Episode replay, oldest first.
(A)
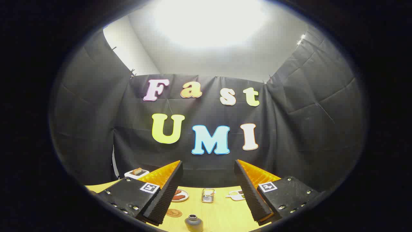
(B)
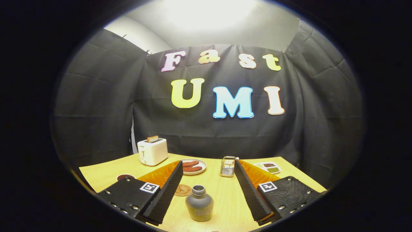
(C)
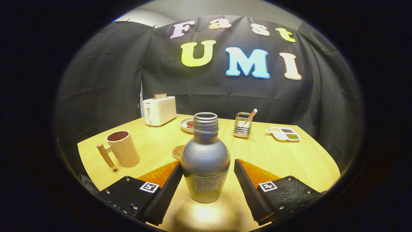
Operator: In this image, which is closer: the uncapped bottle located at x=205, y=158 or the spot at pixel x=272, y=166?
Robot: the uncapped bottle located at x=205, y=158
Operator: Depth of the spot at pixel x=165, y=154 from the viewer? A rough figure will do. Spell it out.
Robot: thirty-one centimetres
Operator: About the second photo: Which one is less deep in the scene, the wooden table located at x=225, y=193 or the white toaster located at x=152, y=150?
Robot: the wooden table
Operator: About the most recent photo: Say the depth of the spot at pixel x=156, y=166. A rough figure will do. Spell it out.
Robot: twenty-four centimetres
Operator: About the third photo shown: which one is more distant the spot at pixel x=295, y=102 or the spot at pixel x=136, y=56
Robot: the spot at pixel x=136, y=56
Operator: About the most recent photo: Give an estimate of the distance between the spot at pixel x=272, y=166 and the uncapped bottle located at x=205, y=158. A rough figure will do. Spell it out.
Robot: twenty-five centimetres
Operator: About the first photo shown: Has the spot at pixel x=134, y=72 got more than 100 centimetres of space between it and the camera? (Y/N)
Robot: Y
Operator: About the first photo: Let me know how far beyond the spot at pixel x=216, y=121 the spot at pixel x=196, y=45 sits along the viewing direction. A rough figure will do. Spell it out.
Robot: one hundred five centimetres
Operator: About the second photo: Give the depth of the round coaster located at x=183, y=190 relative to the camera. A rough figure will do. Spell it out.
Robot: thirty-one centimetres
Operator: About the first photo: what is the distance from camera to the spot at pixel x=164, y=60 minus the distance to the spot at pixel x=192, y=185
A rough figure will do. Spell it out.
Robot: one hundred seventy-five centimetres
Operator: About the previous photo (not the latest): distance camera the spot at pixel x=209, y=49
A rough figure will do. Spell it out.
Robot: ninety-one centimetres
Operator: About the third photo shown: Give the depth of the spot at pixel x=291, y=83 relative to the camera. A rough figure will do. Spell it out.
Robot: fifty-four centimetres
